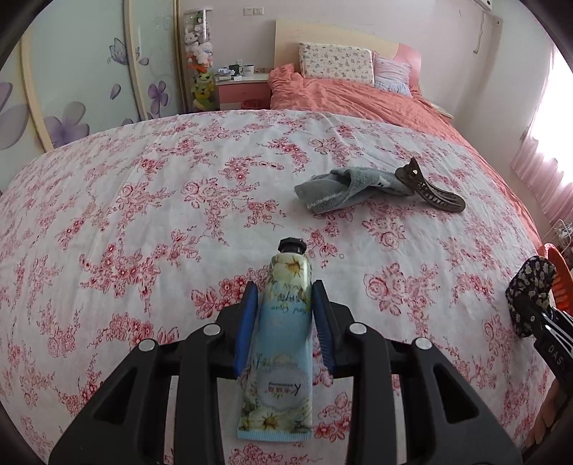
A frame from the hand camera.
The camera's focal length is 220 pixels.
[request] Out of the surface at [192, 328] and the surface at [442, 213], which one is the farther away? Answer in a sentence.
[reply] The surface at [442, 213] sits farther back.
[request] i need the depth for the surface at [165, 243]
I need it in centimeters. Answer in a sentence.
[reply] I'd estimate 14.5 centimeters.
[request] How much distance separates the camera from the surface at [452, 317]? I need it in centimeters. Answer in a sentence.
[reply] I'd say 12.0 centimeters.
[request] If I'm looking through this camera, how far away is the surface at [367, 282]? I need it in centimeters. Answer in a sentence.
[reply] I'd say 13.7 centimeters.
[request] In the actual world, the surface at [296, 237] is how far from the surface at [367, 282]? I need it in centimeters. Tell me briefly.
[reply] roughly 5.9 centimeters
